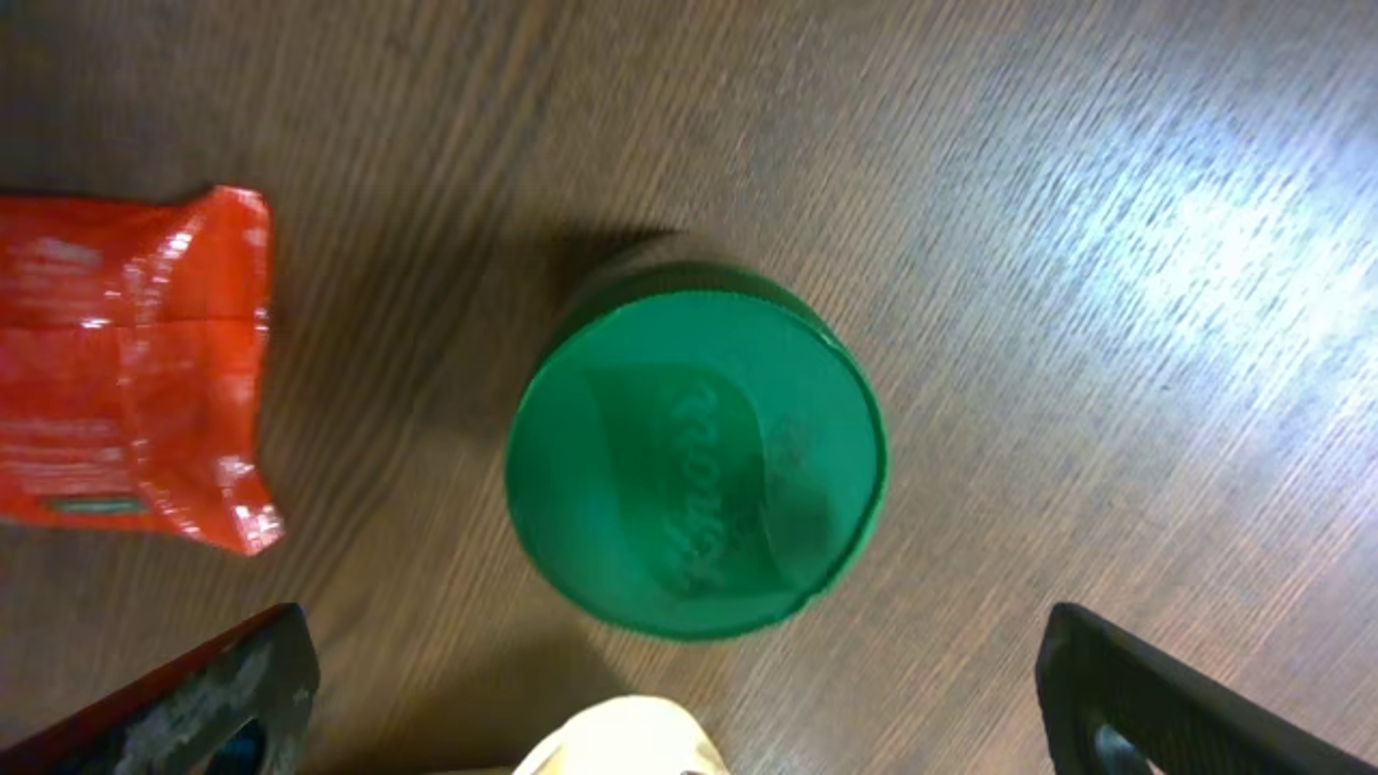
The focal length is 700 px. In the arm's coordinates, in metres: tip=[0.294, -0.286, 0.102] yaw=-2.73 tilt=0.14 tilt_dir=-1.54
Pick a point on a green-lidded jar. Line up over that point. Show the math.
Green-lidded jar: at (698, 448)
Where the gripper would land: (674, 537)
Gap right in the picture: about 0.004 m
Gap up in the picture: about 0.017 m
Picture right, in the arm's axes = (cos(yaw), sin(yaw)) = (cos(-2.73), sin(-2.73)) = (-0.916, -0.400)
Picture up, in the arm's axes = (-sin(yaw), cos(yaw)) = (0.400, -0.916)
Move = gap right * picture right + gap up * picture up = 0.004 * (-0.916, -0.400) + 0.017 * (0.400, -0.916) = (0.003, -0.017) m
Target = tip + move = (0.294, -0.286) + (0.003, -0.017) = (0.297, -0.303) m
Length of the move = sqrt(0.003^2 + (-0.017)^2) = 0.017 m
Lined up before moving (within 0.02 m)? 0.017 < 0.02, so yes
